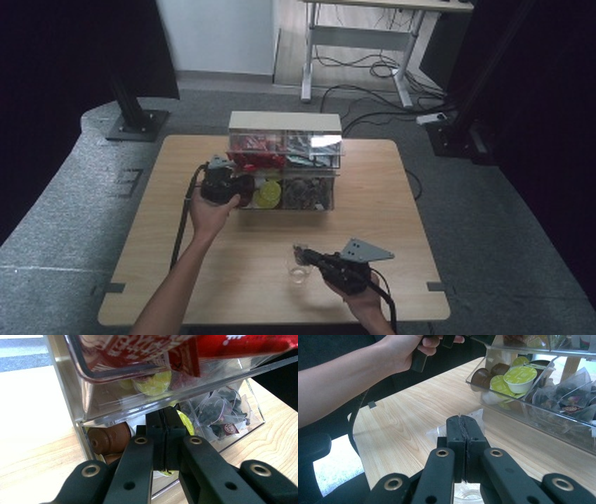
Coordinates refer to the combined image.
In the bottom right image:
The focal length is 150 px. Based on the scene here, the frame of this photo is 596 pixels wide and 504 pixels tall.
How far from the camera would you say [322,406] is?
254mm

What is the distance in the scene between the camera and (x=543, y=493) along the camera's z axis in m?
0.048

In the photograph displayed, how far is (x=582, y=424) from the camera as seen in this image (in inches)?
7.54

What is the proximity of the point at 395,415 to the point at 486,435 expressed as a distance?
0.816ft

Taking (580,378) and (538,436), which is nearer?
(580,378)

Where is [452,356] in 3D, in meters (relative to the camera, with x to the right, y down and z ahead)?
(0.049, -0.552, 1.344)

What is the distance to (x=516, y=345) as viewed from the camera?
0.892ft

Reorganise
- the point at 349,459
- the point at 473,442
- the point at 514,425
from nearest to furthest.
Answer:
the point at 473,442 < the point at 514,425 < the point at 349,459

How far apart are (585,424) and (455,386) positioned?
362 millimetres

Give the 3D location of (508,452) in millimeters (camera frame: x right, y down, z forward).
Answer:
(104, 56, 257)

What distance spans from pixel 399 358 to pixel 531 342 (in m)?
0.217

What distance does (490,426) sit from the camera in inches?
12.45

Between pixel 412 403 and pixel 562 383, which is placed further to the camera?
pixel 412 403

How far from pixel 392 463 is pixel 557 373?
38.1 cm

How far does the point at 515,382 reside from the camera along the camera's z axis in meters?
0.257

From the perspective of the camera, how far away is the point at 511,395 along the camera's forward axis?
0.275 metres

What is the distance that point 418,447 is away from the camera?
0.300 metres
